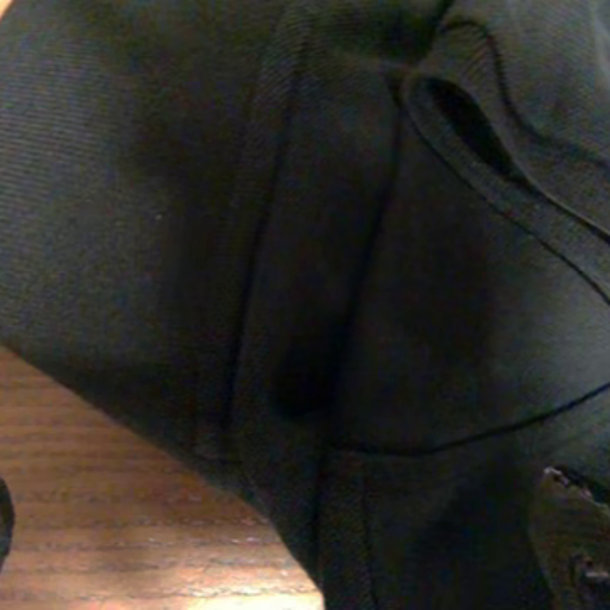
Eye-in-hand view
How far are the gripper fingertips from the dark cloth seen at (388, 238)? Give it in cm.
5.4cm away.
